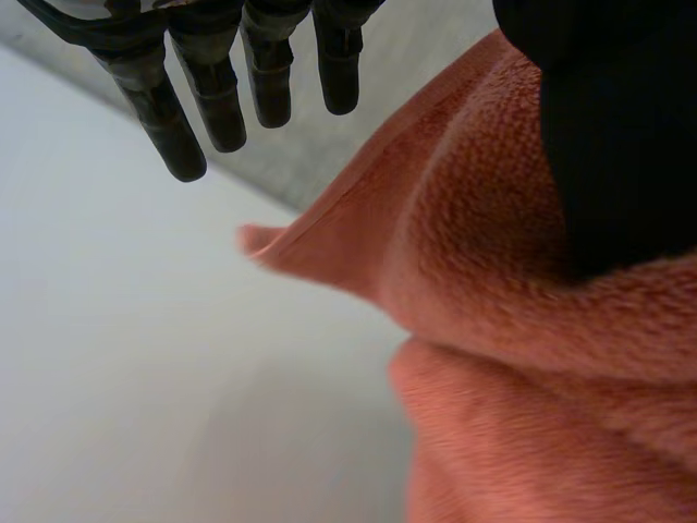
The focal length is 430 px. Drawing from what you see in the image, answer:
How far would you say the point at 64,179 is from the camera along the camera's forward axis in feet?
1.539

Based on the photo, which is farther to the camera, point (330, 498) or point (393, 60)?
point (393, 60)

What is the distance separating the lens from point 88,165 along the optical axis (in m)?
0.491

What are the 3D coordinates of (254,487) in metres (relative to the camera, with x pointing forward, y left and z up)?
(0.379, 0.085, -0.199)

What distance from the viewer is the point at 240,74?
20.89 inches

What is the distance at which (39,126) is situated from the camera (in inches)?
19.21

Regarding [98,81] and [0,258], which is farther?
[98,81]

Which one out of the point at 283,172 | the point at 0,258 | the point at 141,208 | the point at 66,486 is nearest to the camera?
the point at 66,486

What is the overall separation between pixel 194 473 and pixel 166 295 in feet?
0.564

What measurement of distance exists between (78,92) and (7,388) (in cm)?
37.8

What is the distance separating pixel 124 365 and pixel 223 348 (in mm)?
90

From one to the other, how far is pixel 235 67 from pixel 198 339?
0.337 meters

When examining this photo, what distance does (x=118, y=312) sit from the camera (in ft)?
1.362

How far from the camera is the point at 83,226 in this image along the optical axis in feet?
1.477

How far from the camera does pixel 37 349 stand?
1.227 ft

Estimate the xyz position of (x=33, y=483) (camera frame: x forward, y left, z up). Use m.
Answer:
(0.327, 0.244, -0.168)

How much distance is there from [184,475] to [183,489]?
0.036 feet

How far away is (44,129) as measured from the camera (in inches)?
19.26

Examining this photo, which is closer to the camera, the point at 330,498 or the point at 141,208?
the point at 330,498

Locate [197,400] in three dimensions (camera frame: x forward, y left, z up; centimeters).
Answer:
(39.6, 14.1, -12.6)

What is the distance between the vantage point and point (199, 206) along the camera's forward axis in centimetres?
51.8

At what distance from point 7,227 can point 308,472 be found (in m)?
0.381

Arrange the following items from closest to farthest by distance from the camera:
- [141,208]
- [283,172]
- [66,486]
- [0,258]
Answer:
1. [66,486]
2. [0,258]
3. [141,208]
4. [283,172]
